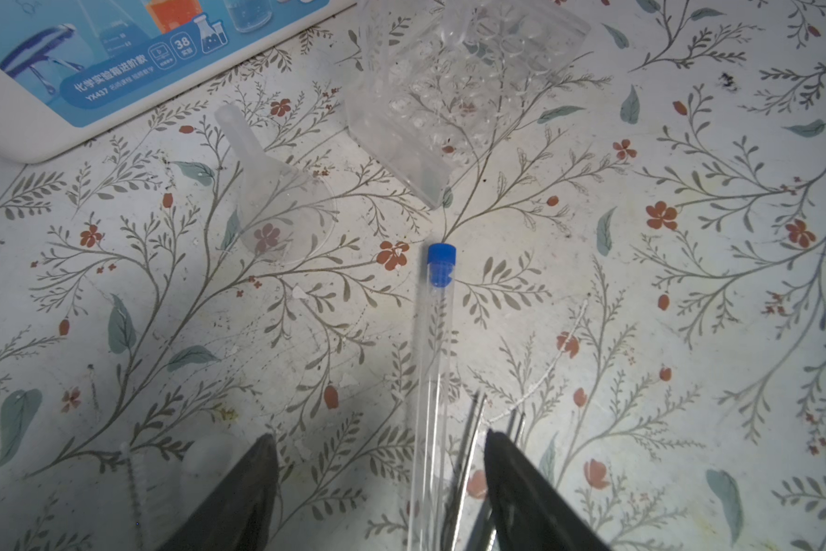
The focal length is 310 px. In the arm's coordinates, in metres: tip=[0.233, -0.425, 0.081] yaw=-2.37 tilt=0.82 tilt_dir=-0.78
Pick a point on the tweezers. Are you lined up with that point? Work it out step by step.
Tweezers: at (471, 428)
Where the gripper would land, going straight down: (380, 431)
Offset right in the image ≈ 0.045 m
Offset up in the image ≈ 0.001 m
Image right, in the arm's axes = (cos(yaw), sin(yaw)) = (cos(-2.37), sin(-2.37)) = (-0.717, -0.697)
Image up, in the arm's axes = (-sin(yaw), cos(yaw)) = (0.697, -0.717)
Move = offset right × image right + offset up × image up = 0.045 × (-0.717, -0.697) + 0.001 × (0.697, -0.717) = (-0.032, -0.032) m
New position = tip + move = (0.233, -0.425) + (-0.032, -0.032) = (0.201, -0.457) m
Length of the move = √((-0.032)² + (-0.032)²) = 0.045 m
Lined up (within 0.02 m)? 0.045 ≥ 0.02, so no
